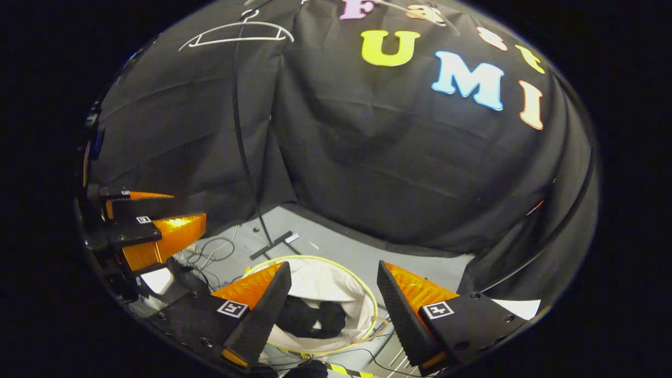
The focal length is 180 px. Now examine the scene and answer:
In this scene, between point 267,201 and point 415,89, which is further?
point 267,201

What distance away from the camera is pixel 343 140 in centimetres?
85.6

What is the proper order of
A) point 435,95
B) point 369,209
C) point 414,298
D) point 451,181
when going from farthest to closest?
point 369,209 > point 451,181 > point 435,95 > point 414,298

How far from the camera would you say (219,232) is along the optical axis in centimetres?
97.6

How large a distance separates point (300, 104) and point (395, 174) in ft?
2.155

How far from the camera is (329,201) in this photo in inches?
42.84

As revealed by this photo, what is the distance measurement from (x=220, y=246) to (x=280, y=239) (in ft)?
1.370

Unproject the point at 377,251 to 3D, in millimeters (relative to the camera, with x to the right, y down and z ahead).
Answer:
(259, 436, 1014)

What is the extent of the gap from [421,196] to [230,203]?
3.688ft

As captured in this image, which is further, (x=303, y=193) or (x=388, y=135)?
(x=303, y=193)

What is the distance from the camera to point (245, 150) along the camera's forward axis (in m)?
0.842

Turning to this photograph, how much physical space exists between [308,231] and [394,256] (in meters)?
0.582

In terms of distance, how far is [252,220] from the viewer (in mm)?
1125

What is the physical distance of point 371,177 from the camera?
89.3cm

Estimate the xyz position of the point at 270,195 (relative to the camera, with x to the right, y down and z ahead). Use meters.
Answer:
(-0.428, 0.046, 1.101)

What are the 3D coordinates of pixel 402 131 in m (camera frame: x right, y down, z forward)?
(0.299, -0.298, 0.725)

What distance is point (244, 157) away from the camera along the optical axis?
1.881 ft

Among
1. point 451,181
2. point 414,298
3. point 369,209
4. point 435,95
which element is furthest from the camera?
point 369,209

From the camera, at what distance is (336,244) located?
1047mm

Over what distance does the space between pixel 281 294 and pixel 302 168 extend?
0.970 metres

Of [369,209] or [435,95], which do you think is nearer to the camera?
[435,95]

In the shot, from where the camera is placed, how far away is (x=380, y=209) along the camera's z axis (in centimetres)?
96.6

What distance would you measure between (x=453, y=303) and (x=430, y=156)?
2.611ft
